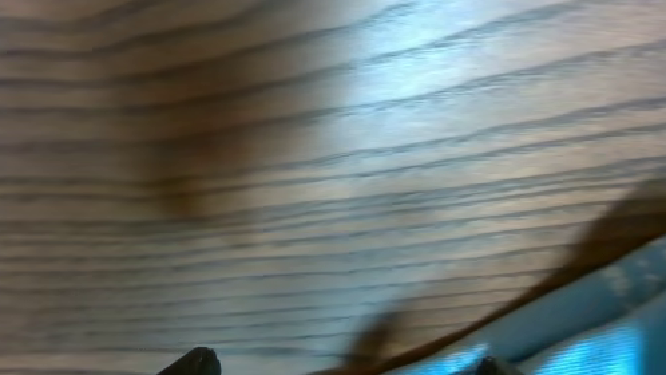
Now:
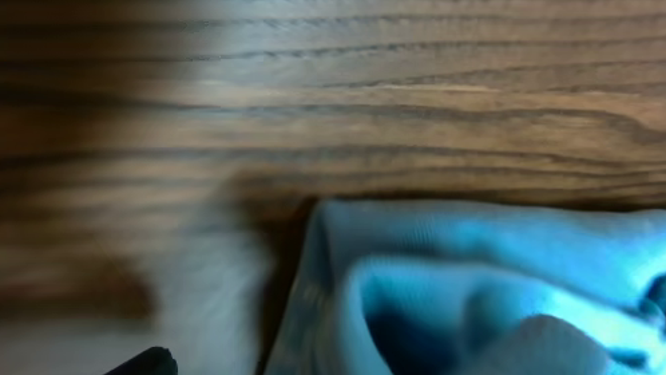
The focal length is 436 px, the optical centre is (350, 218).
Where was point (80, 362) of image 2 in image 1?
out of view
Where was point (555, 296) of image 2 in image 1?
out of view
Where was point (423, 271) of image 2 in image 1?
out of view
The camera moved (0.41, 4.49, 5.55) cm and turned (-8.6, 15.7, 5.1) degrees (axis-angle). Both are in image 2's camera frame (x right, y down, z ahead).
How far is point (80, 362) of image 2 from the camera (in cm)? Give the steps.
In image 1: out of view, so can't triangulate
Depth ≈ 9.9 cm
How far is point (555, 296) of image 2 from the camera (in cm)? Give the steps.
In image 1: out of view, so can't triangulate
Depth ≈ 12.4 cm
